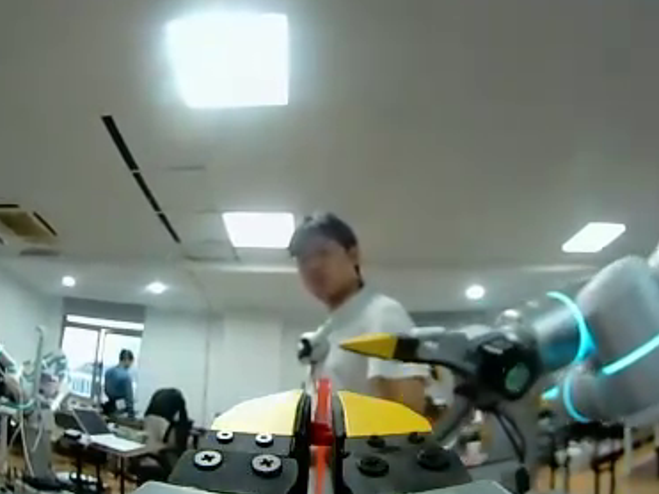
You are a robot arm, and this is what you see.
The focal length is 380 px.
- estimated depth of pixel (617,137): 2190 mm.
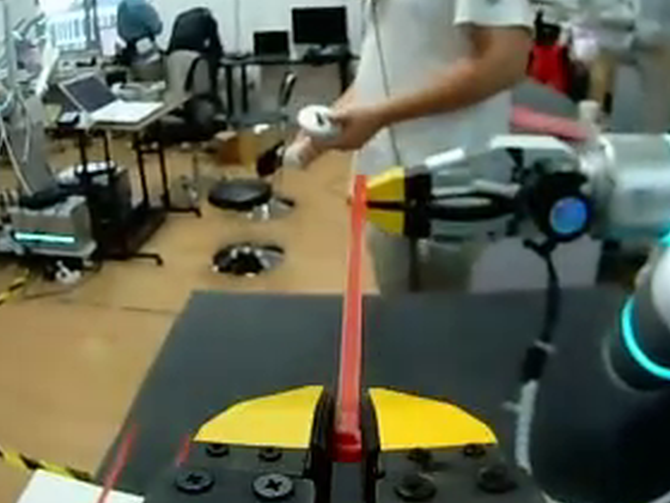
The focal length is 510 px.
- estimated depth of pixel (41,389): 1612 mm.
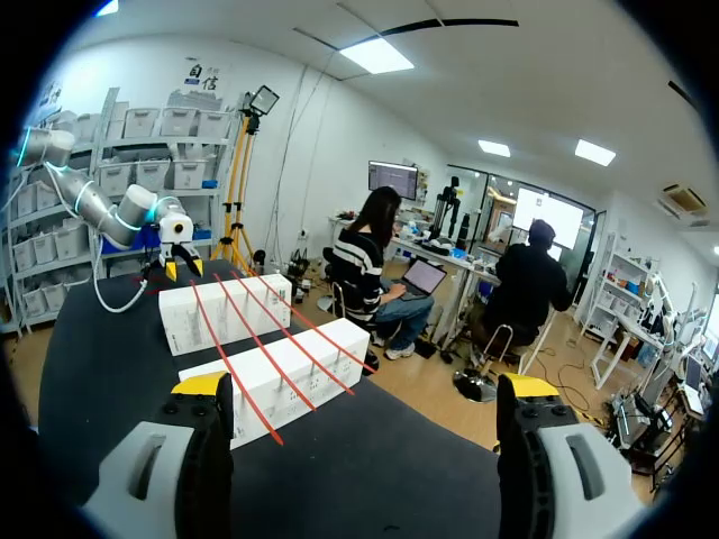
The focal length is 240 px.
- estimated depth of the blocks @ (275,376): 241 mm.
